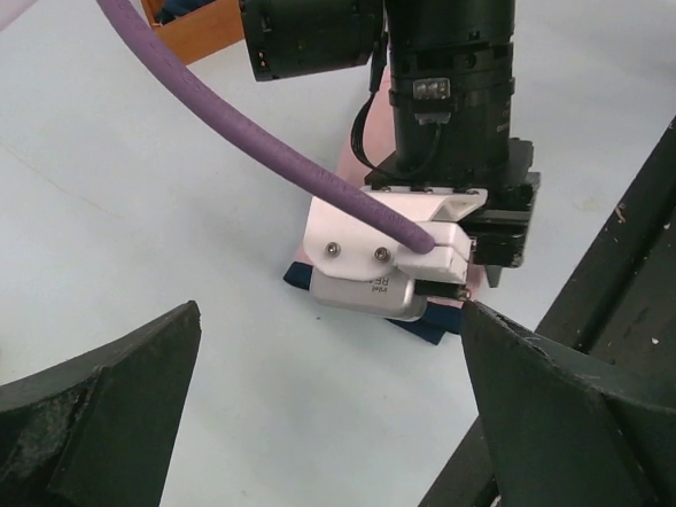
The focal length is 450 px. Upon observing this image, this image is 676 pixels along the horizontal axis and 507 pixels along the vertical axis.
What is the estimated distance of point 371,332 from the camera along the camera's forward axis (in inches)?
13.49

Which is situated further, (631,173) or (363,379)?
(631,173)

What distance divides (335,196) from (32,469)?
0.103 metres

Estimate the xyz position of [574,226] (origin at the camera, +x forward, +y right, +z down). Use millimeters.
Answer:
(350, 185, -21)

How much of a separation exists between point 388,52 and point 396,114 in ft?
0.101

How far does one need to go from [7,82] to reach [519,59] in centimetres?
56.6

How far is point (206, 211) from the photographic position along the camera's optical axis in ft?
1.335

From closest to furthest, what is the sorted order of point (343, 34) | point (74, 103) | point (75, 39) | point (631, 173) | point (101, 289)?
point (343, 34) → point (631, 173) → point (101, 289) → point (74, 103) → point (75, 39)

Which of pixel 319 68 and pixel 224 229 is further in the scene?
pixel 224 229

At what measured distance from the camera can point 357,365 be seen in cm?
33.5

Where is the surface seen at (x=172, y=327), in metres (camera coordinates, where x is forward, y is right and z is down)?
(0.121, -0.045, 0.020)

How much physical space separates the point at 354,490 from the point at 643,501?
0.272 metres

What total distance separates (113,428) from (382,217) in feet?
0.326

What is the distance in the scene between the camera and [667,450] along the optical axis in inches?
2.25

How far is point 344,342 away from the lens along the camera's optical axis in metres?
0.343

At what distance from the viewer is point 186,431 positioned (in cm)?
33.5

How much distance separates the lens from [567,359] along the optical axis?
0.093m

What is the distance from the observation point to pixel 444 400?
1.039 feet

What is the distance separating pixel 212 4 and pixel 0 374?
1.288 feet

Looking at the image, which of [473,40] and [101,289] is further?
[101,289]

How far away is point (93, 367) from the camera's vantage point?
8.8 cm

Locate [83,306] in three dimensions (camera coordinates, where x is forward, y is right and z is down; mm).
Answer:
(389, -224, 47)

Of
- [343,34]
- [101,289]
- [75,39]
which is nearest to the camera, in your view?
[343,34]
